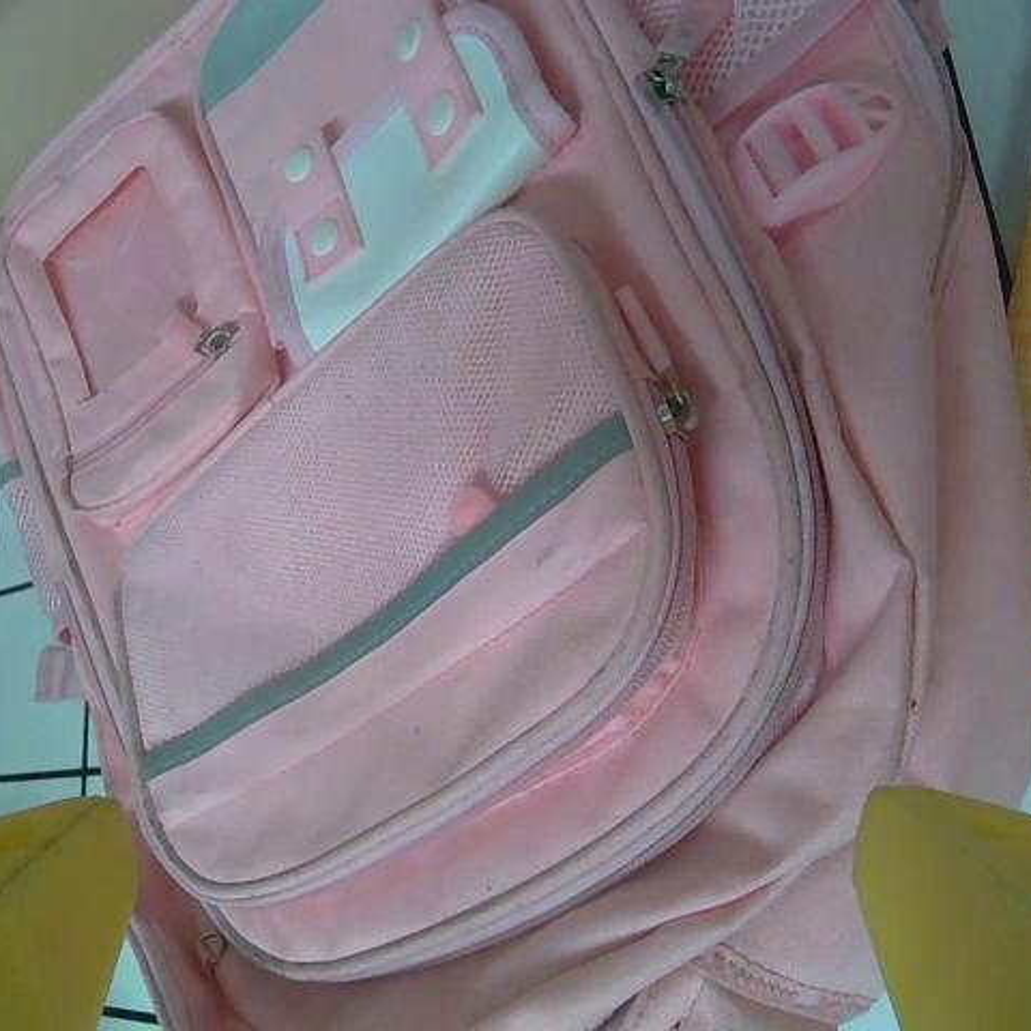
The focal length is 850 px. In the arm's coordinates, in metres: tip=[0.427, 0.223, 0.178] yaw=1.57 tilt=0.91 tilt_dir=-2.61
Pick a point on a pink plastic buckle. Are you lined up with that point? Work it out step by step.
Pink plastic buckle: pixel (806, 155)
Going straight down, the gripper lands at: (755, 805)
Error right in the image ≈ 0.026 m
Error up in the image ≈ 0.147 m
Image right, in the arm's axes = (cos(yaw), sin(yaw)) = (cos(1.57), sin(1.57)) = (0.001, 1.000)
Image up, in the arm's axes = (-sin(yaw), cos(yaw)) = (-1.000, 0.001)
Move = error right * image right + error up * image up = 0.026 * (0.001, 1.000) + 0.147 * (-1.000, 0.001) = (-0.147, 0.026) m
New position = tip + move = (0.427, 0.223) + (-0.147, 0.026) = (0.280, 0.249) m
Length of the move = sqrt((-0.147)^2 + 0.026^2) = 0.149 m
Lined up (within 0.02 m)? 0.149 >= 0.02, so no
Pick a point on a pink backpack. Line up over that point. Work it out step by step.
Pink backpack: pixel (501, 385)
Going straight down, the gripper lands at: (755, 805)
Error right in the image ≈ -0.056 m
Error up in the image ≈ 0.107 m
Image right, in the arm's axes = (cos(yaw), sin(yaw)) = (cos(1.57), sin(1.57)) = (0.001, 1.000)
Image up, in the arm's axes = (-sin(yaw), cos(yaw)) = (-1.000, 0.001)
Move = error right * image right + error up * image up = -0.056 * (0.001, 1.000) + 0.107 * (-1.000, 0.001) = (-0.107, -0.056) m
New position = tip + move = (0.427, 0.223) + (-0.107, -0.056) = (0.320, 0.167) m
Length of the move = sqrt((-0.107)^2 + (-0.056)^2) = 0.121 m
Lined up already (within 0.02 m)? 0.121 >= 0.02, so no
